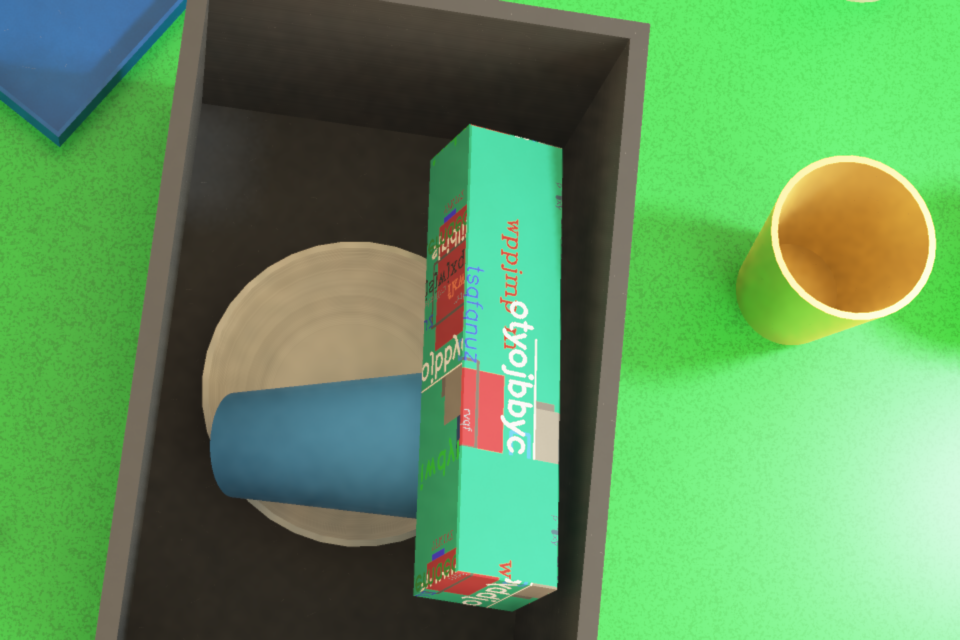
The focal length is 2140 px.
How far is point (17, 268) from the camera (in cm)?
104.1
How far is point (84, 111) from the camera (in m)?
1.052
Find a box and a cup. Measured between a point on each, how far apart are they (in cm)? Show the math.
Box: pixel (491, 373), depth: about 89.0 cm
Cup: pixel (323, 445), depth: about 93.9 cm
Difference across the image: about 8.1 cm
Depth difference = 93.9 - 89.0 = 4.9 cm
Straight-line distance = sqrt(difference across the image^2 + depth difference^2) = sqrt(8.1^2 + 4.9^2) = 9.5 cm
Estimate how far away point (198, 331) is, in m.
1.044
